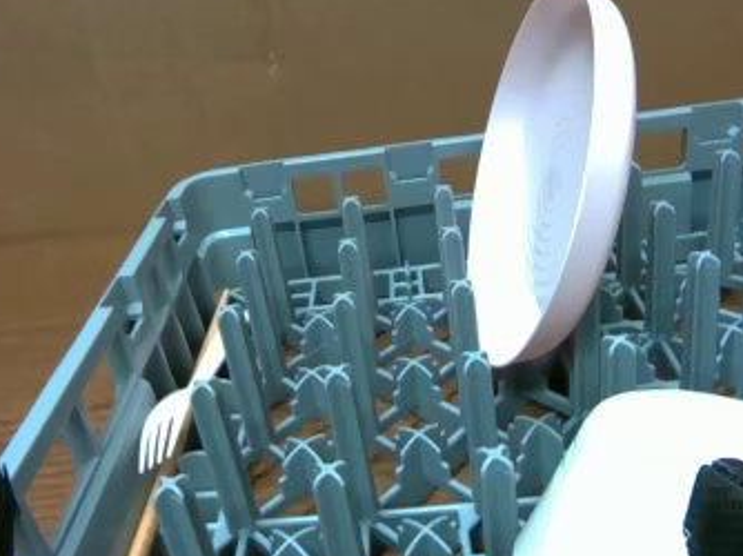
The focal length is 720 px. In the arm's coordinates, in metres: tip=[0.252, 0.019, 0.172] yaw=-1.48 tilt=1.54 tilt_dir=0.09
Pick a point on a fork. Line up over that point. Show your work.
Fork: at (165, 423)
Going straight down, the gripper lands: below the image
Offset right in the image ≈ -0.102 m
Offset up in the image ≈ 0.179 m
Image right, in the arm's axes = (cos(yaw), sin(yaw)) = (cos(-1.48), sin(-1.48)) = (0.091, -0.996)
Image up, in the arm's axes = (-sin(yaw), cos(yaw)) = (0.996, 0.091)
Move = offset right · image right + offset up · image up = -0.102 · (0.091, -0.996) + 0.179 · (0.996, 0.091) = (0.169, 0.118) m
Target = tip + move = (0.252, 0.019) + (0.169, 0.118) = (0.421, 0.137) m
Length of the move = √(0.169² + 0.118²) = 0.206 m
Already lined up (within 0.02 m)? 0.206 ≥ 0.02, so no
